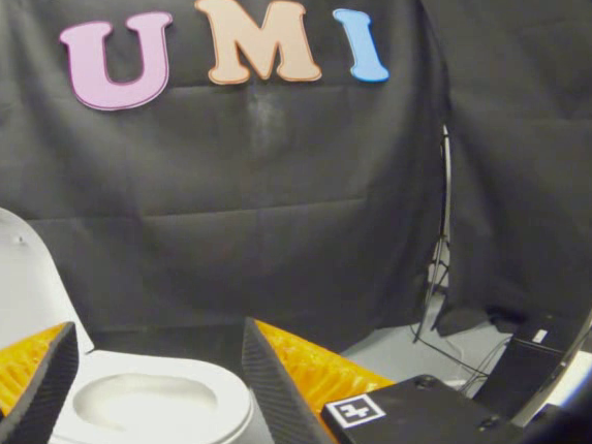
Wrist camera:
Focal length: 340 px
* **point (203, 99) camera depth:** 29.7 in
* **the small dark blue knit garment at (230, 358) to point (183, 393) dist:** Not found
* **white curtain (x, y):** No white curtain in this image
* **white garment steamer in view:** No
